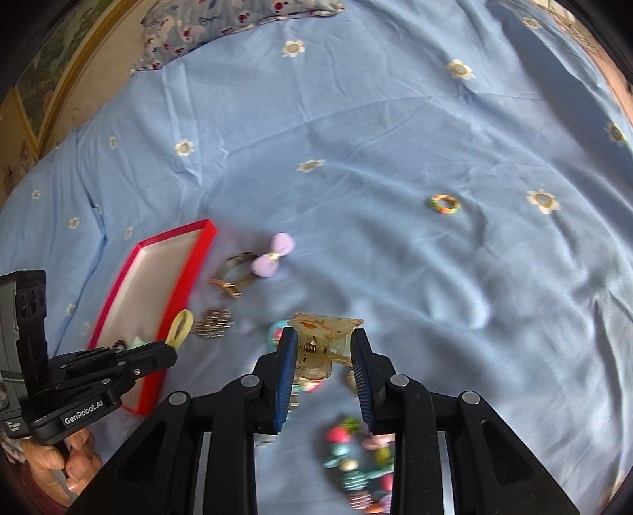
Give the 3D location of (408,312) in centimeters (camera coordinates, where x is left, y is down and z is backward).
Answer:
(-6.3, 3.0, -16.8)

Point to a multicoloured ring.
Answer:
[444, 204]

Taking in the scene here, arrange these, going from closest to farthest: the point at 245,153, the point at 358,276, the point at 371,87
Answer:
the point at 358,276, the point at 371,87, the point at 245,153

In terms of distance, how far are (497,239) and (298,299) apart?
7.43 inches

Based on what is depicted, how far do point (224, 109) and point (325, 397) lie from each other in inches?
21.73

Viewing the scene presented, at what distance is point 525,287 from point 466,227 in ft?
0.260

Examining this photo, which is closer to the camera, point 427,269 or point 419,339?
point 419,339

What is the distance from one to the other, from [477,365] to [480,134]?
1.122ft

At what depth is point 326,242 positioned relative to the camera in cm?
24.4

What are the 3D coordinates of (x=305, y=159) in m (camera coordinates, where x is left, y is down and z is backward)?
(0.027, -0.188, -0.378)

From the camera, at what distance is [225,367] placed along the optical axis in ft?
0.641

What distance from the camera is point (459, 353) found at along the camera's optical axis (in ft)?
0.431

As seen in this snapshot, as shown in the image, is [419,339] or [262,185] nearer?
[419,339]

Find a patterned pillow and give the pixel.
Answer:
(221, 20)

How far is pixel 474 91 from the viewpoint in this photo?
26.1 centimetres

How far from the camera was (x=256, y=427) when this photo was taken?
0.204 ft

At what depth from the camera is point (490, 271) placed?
160 millimetres

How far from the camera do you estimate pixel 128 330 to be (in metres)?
0.276

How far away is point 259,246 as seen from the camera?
0.921 ft
